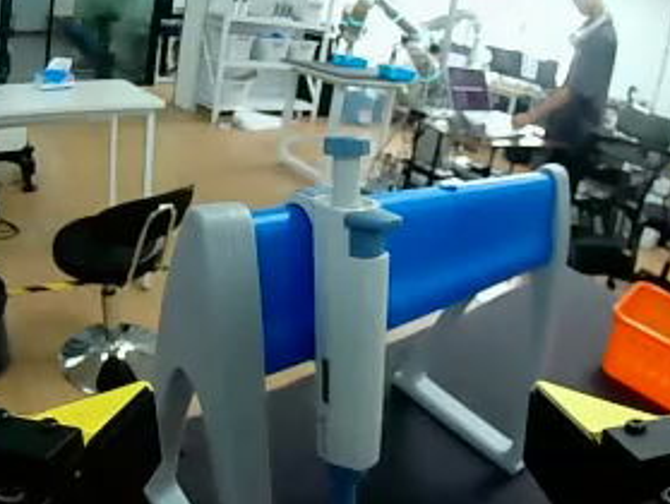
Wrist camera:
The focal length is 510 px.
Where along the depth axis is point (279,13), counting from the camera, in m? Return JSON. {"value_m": 4.48}
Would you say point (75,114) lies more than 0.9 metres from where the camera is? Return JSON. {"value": true}
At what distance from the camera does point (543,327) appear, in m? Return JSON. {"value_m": 0.39}
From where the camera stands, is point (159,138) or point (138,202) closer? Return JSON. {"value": "point (138,202)"}
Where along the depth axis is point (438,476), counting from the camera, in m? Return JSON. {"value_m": 0.42}
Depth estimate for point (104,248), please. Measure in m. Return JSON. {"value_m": 1.26}
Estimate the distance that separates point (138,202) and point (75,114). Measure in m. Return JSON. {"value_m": 0.58}
